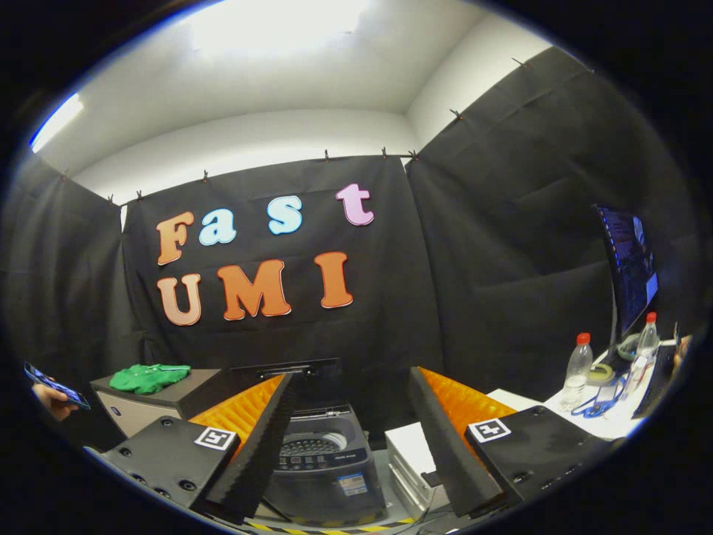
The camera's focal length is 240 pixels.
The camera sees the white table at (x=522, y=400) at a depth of 0.64 metres.
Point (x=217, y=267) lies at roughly 1.21 metres from the camera.
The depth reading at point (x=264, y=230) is 1.30 metres.
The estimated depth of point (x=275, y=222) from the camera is 1.31 metres.
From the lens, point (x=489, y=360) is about 1.09 metres away.
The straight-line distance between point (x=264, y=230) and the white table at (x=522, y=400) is 1.58 metres.
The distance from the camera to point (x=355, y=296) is 1.27 metres.
